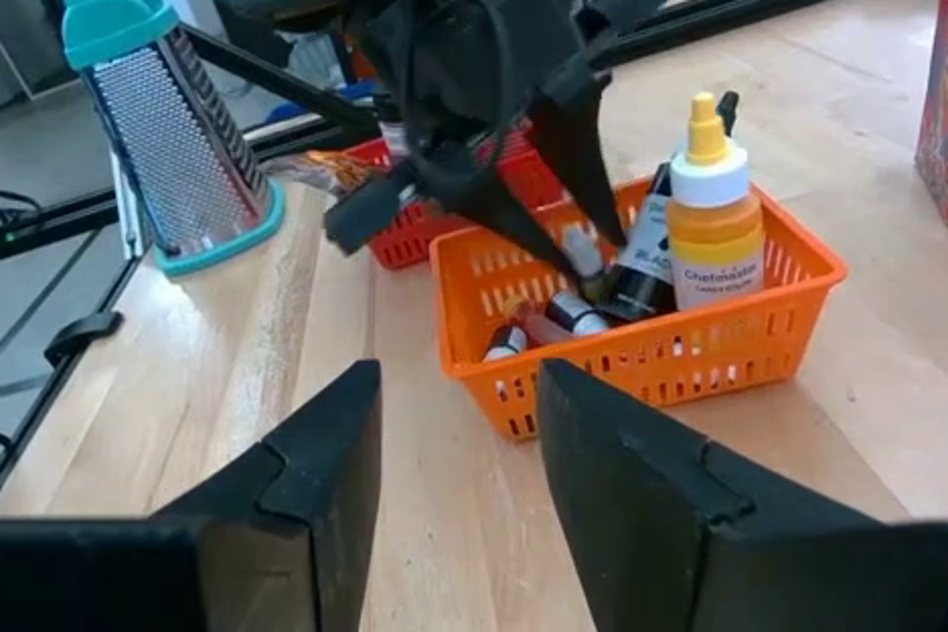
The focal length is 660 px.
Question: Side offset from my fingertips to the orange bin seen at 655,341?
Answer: 3.4 inches to the right

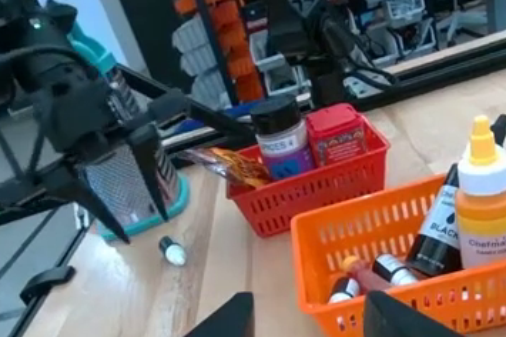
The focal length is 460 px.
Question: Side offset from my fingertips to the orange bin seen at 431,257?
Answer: 3.8 inches to the right

